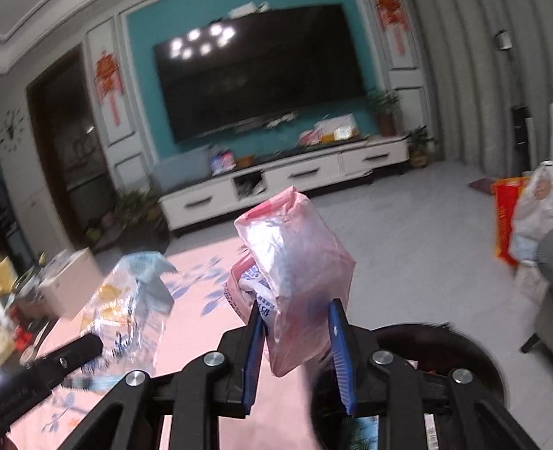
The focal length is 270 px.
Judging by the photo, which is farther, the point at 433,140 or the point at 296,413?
the point at 433,140

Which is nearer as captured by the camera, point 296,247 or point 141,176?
point 296,247

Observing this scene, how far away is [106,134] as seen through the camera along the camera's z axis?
203.8 cm

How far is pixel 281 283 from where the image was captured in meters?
0.09

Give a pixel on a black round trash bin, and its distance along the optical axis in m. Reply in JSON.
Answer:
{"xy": [471, 353], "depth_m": 0.240}

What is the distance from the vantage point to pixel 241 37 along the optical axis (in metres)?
1.82

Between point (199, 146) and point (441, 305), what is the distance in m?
2.10

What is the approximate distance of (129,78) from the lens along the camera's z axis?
1873mm

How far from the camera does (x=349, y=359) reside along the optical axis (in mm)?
75

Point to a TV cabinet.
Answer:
(286, 184)

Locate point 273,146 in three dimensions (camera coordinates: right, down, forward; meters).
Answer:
(-0.031, -0.674, 2.227)

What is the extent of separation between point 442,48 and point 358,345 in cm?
273.5

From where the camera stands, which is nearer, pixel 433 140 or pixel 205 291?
pixel 205 291

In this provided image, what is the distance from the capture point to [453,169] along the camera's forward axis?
202.1cm

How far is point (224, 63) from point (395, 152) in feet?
5.29

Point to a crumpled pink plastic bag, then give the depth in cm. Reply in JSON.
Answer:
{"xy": [295, 271], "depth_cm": 9.6}

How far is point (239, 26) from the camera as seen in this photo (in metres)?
1.79

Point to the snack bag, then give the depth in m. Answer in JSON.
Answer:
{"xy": [130, 306], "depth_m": 0.148}

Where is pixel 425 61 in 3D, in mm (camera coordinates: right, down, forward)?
(1398, -1639, 1958)

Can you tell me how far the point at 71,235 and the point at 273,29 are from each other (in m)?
3.02

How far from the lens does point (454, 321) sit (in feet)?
2.35
